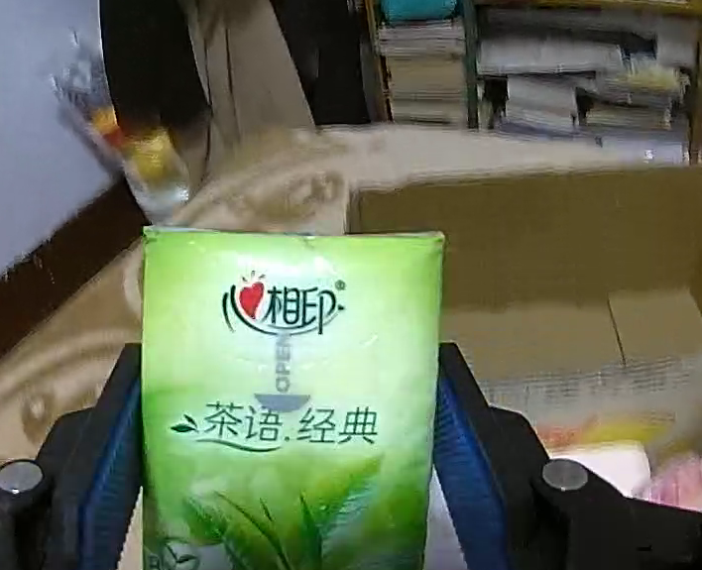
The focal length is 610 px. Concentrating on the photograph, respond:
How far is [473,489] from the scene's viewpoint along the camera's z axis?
3.32 inches

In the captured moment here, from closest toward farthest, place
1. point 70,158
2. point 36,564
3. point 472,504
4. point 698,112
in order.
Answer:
point 36,564 < point 472,504 < point 698,112 < point 70,158

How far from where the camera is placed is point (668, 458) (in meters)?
0.29

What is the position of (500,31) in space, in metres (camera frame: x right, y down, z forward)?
(0.309, -0.497, 1.124)

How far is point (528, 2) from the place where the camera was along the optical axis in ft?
3.31

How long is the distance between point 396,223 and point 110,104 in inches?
37.45

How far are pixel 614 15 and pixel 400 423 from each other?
1.18 m

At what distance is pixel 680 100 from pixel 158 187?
1.11 m

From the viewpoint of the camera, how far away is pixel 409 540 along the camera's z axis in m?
0.10

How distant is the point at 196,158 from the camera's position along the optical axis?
1227mm

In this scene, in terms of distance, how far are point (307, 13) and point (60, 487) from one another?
1262 mm

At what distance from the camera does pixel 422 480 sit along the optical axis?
0.324 ft

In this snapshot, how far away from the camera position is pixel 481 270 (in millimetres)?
387

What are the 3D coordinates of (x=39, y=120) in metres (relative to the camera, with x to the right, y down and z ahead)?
(-0.644, -0.329, 1.111)

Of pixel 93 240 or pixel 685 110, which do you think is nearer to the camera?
pixel 685 110

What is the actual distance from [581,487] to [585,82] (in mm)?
1180

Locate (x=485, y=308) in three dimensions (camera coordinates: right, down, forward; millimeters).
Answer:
(92, 17, 411)

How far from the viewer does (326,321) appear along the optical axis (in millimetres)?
97

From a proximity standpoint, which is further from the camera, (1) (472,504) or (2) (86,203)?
(2) (86,203)

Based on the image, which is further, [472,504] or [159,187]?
[159,187]

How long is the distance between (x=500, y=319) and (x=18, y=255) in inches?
43.68

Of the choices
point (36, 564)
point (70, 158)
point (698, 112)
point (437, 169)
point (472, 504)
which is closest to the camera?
point (36, 564)

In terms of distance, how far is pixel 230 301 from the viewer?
3.79 inches
